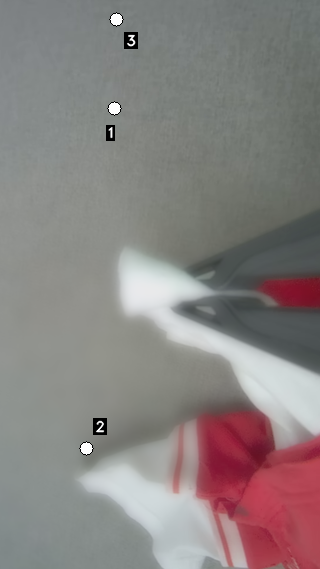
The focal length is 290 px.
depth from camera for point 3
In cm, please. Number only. 22.2
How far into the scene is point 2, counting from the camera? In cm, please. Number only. 24.3
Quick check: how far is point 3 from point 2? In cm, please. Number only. 35.0
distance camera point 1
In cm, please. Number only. 22.2
